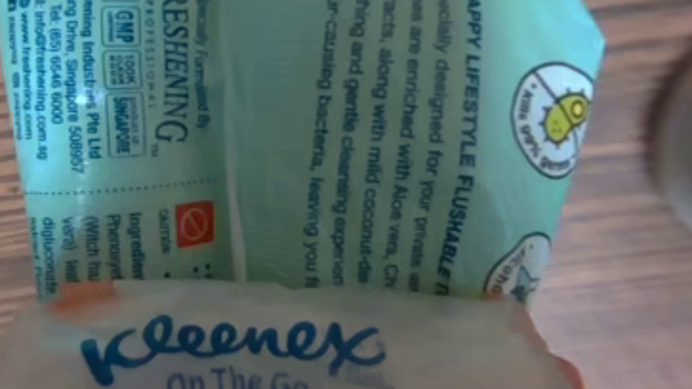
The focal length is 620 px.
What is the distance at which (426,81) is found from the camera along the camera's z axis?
6.8cm

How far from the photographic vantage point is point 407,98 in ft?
0.22

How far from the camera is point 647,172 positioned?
0.17m

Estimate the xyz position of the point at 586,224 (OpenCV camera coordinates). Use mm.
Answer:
(64, 8, 179)

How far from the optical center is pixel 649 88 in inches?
6.49

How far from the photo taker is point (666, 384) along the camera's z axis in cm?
20.2

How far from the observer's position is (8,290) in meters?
0.17

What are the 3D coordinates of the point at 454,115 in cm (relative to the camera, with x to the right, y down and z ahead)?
(1.1, -0.9, 6.9)

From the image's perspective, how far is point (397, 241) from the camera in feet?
0.23

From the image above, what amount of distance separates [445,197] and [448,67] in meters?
0.01

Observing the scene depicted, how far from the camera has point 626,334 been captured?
0.637 feet

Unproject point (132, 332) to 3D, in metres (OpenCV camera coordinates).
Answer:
(-0.023, 0.015, 0.064)

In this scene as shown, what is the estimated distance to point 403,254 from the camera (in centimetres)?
7.1

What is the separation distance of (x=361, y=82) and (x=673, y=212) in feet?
0.47
